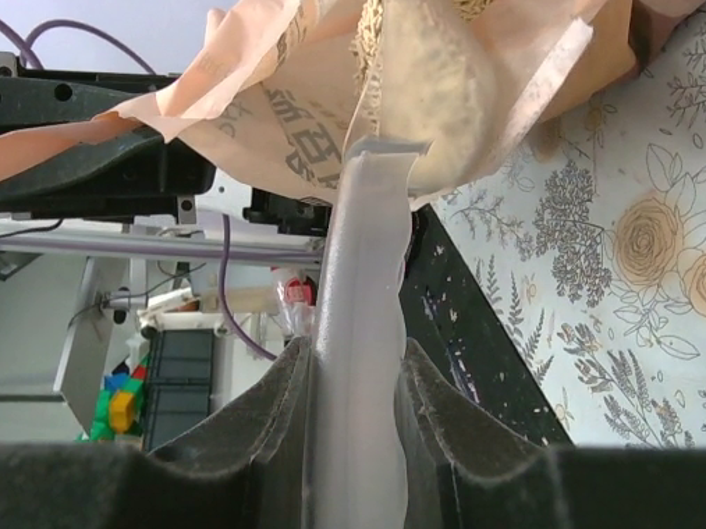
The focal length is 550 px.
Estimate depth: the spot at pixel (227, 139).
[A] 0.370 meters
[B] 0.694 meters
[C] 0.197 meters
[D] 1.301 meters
[C] 0.197 meters
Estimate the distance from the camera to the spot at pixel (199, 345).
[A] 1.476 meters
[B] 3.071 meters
[B] 3.071 meters
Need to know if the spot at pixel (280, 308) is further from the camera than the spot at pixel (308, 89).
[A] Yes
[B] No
[A] Yes
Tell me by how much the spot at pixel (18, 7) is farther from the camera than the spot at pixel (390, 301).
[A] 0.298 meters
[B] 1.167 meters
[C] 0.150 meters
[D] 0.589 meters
[D] 0.589 meters
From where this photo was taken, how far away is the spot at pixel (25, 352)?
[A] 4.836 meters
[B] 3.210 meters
[B] 3.210 meters
